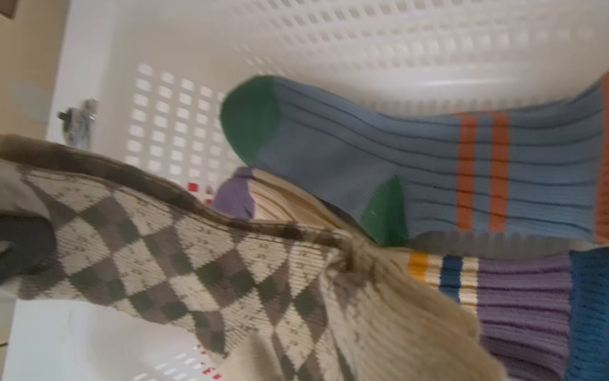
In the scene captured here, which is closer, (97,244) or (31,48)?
(97,244)

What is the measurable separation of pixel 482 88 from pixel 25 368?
68.0 cm

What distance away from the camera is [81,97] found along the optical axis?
56.6 centimetres

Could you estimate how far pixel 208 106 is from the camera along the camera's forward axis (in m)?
0.32

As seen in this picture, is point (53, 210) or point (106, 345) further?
point (106, 345)

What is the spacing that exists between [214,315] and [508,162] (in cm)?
17.1

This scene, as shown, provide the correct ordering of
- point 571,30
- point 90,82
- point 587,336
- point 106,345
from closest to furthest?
point 587,336
point 571,30
point 106,345
point 90,82

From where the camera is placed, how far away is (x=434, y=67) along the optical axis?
0.23 m

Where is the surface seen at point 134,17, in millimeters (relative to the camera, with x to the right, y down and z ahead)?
(-106, -103, 281)

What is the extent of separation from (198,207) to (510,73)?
19.3 centimetres

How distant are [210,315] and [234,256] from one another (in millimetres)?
36

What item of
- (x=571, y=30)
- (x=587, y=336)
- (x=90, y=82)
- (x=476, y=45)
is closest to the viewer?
(x=587, y=336)

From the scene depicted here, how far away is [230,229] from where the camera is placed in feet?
0.50

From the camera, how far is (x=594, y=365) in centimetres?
13.3

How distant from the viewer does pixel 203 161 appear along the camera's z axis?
0.32m

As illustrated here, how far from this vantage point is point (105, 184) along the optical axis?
0.19 m

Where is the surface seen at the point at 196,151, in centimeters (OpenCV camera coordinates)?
(-8.1, -2.7, 31.8)

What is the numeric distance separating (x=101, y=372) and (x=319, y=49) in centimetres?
24.4

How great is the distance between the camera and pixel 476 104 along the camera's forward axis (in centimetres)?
22.7

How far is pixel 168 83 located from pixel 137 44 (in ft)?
0.09

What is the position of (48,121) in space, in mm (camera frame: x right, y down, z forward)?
(-366, -88, 647)

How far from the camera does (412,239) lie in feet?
0.74

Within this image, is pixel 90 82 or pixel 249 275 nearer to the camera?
pixel 249 275
